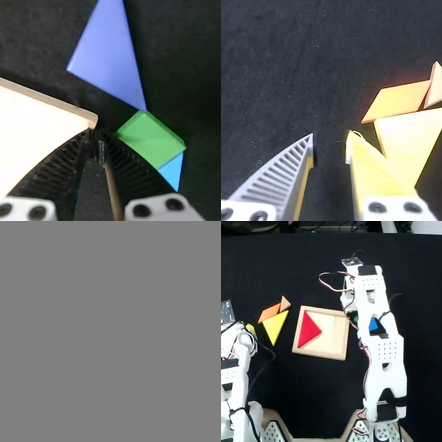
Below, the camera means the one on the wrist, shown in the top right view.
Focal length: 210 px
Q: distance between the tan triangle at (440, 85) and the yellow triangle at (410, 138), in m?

Roughly 0.058 metres.

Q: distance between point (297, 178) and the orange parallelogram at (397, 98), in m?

Roughly 0.120 metres.

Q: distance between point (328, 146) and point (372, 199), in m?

Roughly 0.091 metres.

